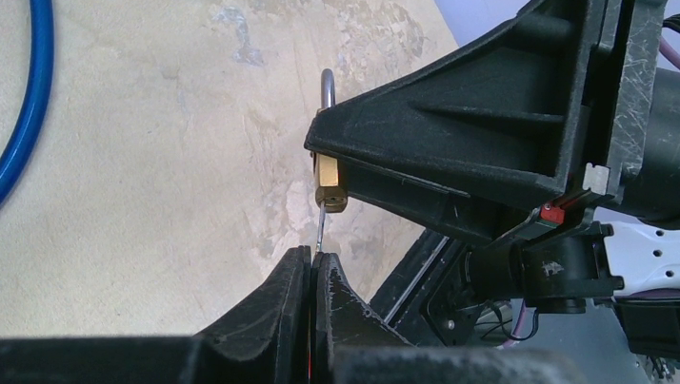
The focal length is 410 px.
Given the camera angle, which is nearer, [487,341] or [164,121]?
[164,121]

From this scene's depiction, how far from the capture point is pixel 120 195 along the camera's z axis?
26.7 centimetres

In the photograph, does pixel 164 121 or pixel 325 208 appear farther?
pixel 164 121

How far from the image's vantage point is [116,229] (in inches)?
10.27

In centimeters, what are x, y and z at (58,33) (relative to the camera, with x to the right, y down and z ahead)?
(-18.5, -10.4, 26.4)

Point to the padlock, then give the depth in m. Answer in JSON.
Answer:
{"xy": [330, 184], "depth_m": 0.146}

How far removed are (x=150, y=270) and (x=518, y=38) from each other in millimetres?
250

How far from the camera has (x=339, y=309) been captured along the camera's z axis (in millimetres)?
90

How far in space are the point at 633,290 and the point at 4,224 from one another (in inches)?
18.17

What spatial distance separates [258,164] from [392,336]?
282mm

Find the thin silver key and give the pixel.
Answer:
(320, 225)

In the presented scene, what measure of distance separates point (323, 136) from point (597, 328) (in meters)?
0.731

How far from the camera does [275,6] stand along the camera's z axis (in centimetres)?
39.3

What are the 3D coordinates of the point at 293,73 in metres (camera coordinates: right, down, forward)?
(-0.044, -0.113, 0.388)

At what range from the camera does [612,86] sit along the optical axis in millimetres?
133

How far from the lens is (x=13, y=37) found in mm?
248

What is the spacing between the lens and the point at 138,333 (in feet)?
0.841

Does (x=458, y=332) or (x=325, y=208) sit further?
(x=458, y=332)

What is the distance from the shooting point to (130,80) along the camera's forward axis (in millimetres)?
288
